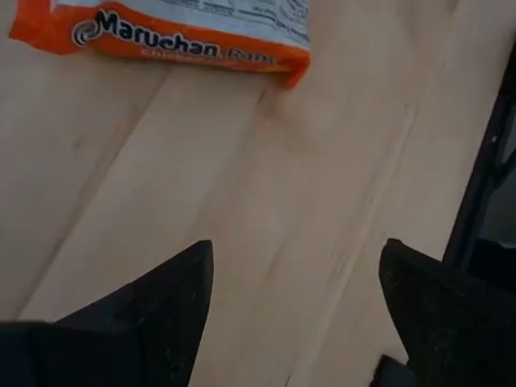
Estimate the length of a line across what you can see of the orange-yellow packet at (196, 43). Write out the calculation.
Real span ≈ 12.7 cm
Edges: (28, 43), (307, 43)
Apparent span = 307 − 28 = 279 px
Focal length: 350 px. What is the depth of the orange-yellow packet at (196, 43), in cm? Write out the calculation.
Distance from the camera = focal length × real span ÷ apparent span = 350 × 12.7 ÷ 279 = 15.9 cm
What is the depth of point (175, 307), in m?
0.074
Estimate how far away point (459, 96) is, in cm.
23.9
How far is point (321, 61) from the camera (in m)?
0.205
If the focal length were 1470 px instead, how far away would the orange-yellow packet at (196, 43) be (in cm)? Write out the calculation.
Distance from the camera = focal length × real span ÷ apparent span = 1470 × 12.7 ÷ 279 = 66.9 cm
